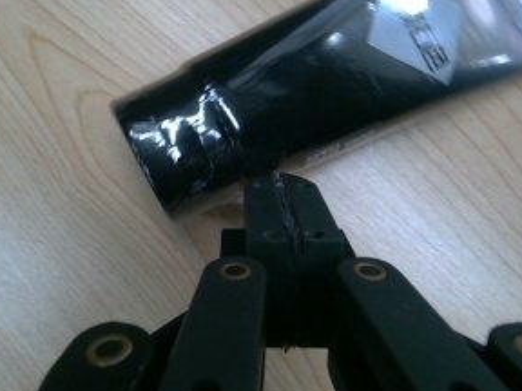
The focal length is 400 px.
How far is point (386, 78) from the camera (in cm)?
11.1
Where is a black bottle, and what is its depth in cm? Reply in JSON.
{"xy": [414, 35], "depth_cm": 11.3}
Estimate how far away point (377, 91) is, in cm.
11.2
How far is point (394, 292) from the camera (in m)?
0.066
